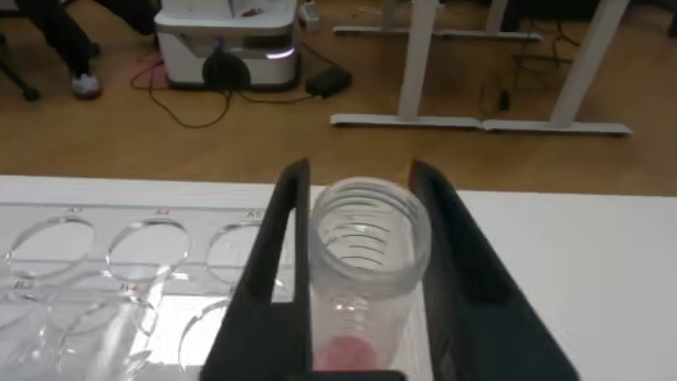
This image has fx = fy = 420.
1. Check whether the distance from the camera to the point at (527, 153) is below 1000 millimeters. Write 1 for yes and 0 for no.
0
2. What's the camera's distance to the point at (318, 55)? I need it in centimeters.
210.7 centimeters
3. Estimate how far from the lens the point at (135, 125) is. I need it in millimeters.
1586 millimeters
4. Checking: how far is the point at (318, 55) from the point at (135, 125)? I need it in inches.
38.0 inches
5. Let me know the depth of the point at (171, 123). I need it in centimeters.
160.2 centimeters
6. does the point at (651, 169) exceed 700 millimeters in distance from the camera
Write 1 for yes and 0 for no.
1
